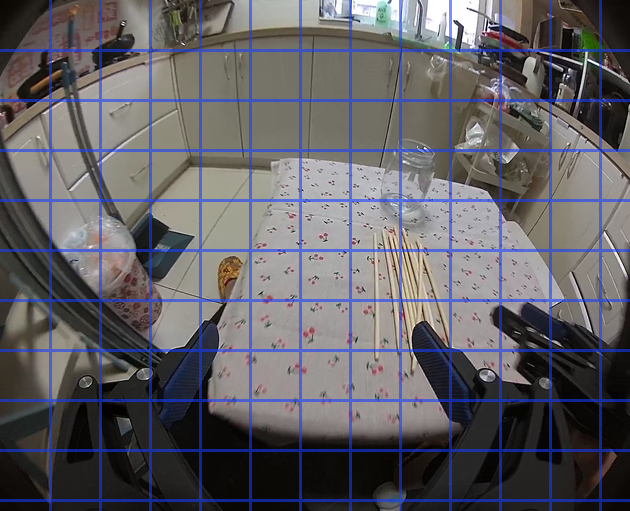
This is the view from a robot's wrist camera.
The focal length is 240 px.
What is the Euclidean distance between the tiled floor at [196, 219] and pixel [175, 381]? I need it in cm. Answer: 109.9 cm
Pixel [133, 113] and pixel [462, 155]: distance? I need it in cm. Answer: 150.0 cm
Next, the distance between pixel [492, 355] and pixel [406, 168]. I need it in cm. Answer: 30.4 cm
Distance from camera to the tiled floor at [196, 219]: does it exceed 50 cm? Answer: Yes
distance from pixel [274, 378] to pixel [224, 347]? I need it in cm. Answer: 6.5 cm
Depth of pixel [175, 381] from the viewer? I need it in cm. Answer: 6.8 cm
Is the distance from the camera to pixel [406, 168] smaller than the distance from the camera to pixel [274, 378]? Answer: No
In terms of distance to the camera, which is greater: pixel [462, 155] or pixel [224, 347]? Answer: Pixel [462, 155]
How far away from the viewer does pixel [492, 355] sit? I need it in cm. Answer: 23.4 cm
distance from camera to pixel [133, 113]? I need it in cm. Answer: 73.0 cm
